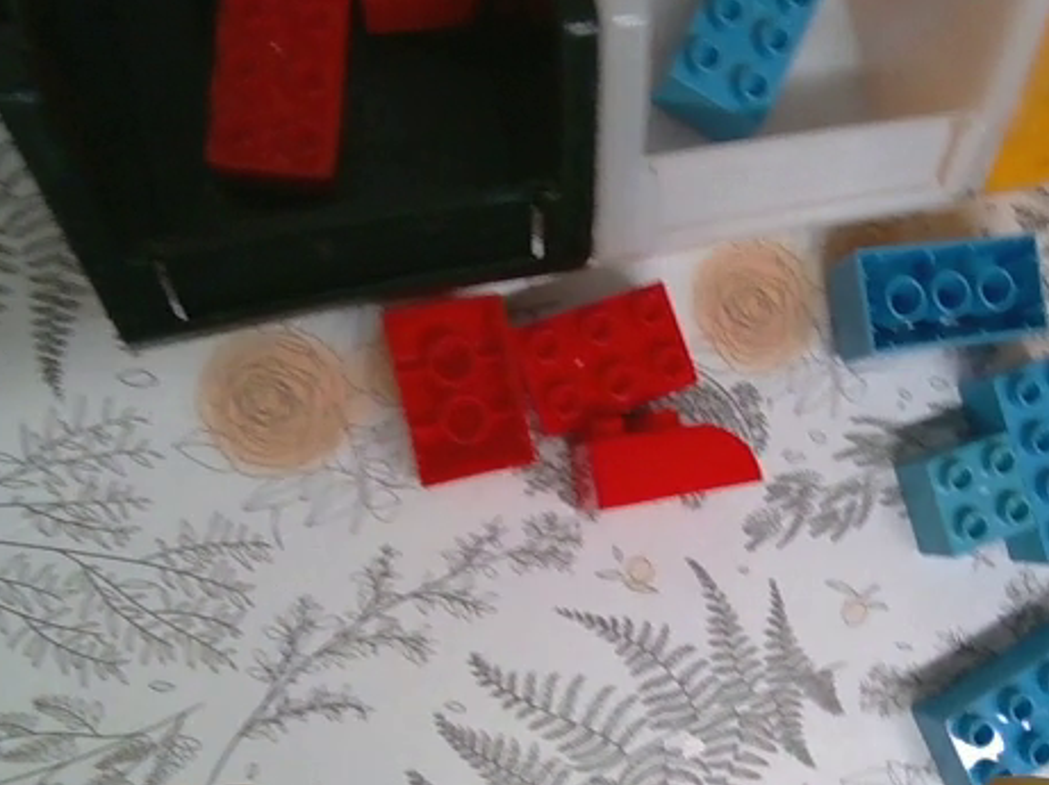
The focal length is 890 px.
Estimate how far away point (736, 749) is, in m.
0.278
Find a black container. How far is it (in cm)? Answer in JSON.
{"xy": [433, 221], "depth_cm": 21.7}
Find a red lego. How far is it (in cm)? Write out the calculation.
Location: (463, 403)
Edge pixels: (440, 300), (477, 474)
Size in the image = sqrt((477 - 440)**2 + (474 - 300)**2) = 178 px
Real size ~ 4.8 cm
Depth = focal length * real size / size in the image = 890 * 4.8 / 178 = 24.0 cm
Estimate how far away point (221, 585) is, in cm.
24.5
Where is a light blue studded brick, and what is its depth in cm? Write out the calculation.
Location: (747, 28)
Edge pixels: (699, 8), (793, 54)
Size in the image = sqrt((793 - 699)**2 + (54 - 8)**2) = 105 px
Real size ~ 3.0 cm
Depth = focal length * real size / size in the image = 890 * 3.0 / 105 = 25.4 cm
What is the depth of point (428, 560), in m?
0.258
